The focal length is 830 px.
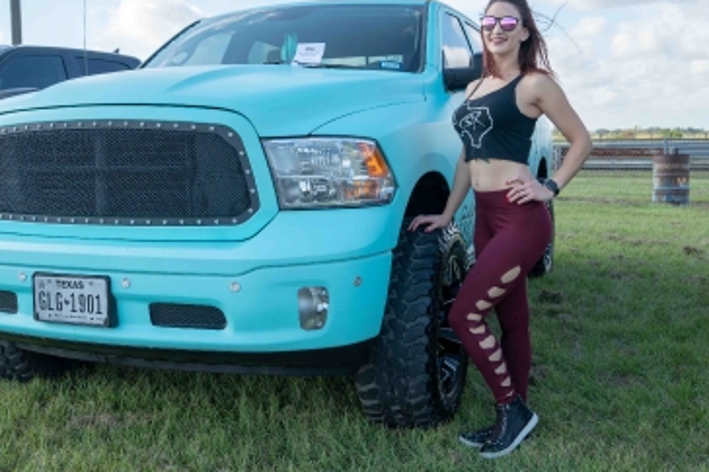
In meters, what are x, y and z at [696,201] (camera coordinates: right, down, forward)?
(5.81, -0.59, 14.31)

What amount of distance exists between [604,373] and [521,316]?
3.31 feet

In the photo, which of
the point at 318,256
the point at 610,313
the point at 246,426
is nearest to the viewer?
the point at 318,256

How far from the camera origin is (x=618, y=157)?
23609mm

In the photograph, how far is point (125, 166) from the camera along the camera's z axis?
282cm

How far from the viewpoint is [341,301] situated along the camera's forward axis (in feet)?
8.79

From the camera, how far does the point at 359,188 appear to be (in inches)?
109

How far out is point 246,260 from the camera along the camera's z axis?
2.61 m

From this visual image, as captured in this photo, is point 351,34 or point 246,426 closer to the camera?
point 246,426

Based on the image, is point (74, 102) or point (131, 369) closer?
point (74, 102)

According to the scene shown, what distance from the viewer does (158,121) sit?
2.74 meters

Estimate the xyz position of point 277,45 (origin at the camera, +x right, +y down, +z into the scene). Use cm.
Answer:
(-39, -96, 415)

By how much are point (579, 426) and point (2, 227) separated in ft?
7.71

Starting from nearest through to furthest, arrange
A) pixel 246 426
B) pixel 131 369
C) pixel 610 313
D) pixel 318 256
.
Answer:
pixel 318 256 → pixel 246 426 → pixel 131 369 → pixel 610 313

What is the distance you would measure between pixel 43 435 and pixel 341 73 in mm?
1823

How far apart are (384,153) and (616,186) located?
16.7 m

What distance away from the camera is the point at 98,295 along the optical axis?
277cm

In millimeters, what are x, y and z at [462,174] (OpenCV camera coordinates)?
(419, -239, 3226)

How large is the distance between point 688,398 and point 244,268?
6.99 ft

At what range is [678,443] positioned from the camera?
3.09 metres

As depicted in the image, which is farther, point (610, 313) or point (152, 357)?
point (610, 313)

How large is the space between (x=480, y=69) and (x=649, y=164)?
68.3ft

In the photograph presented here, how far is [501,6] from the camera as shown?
3.04 metres
